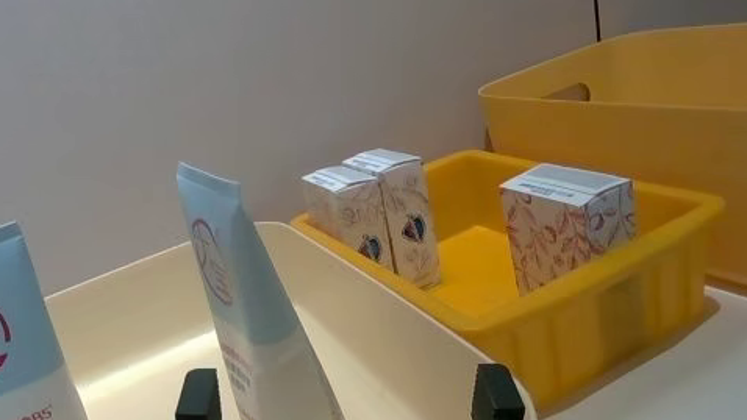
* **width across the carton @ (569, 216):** 0.073 m
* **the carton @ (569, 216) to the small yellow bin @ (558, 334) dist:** 0.060 m
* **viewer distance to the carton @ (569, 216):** 0.311 m
